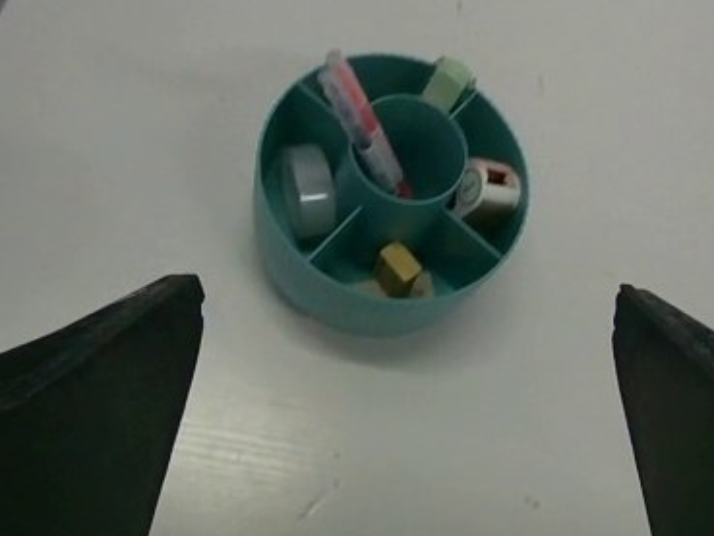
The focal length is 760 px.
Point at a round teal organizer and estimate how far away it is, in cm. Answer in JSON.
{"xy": [314, 273], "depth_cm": 37.4}
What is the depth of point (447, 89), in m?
0.429
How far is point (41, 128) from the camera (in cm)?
46.2
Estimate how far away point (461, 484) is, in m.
0.441
